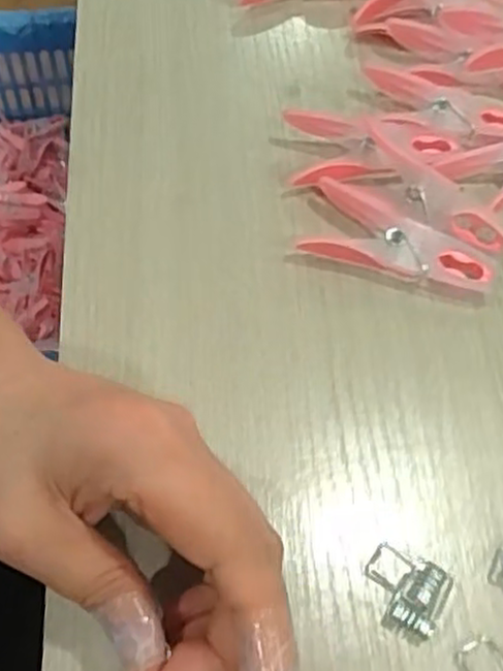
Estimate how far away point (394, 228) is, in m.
0.300
